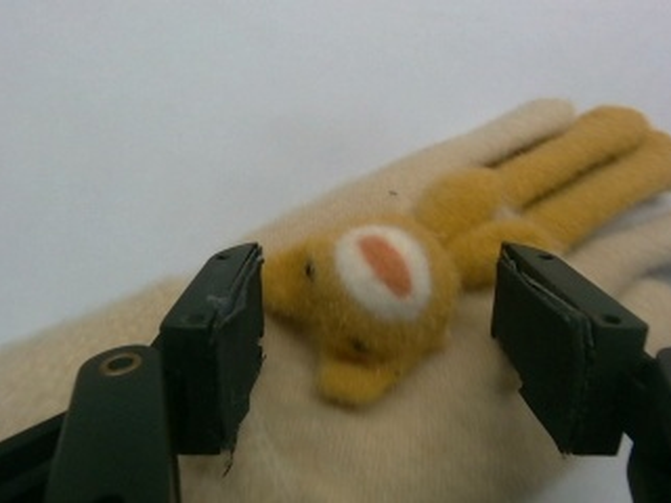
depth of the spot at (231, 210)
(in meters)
Approx. 0.146 meters.

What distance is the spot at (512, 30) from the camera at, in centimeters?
Approx. 19.8 centimeters.

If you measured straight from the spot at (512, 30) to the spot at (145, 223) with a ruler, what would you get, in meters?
Approx. 0.172 meters.

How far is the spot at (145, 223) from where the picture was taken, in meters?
Approx. 0.143 meters.

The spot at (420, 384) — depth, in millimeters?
Approx. 88 millimeters.

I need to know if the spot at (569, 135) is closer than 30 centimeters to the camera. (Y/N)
Y.

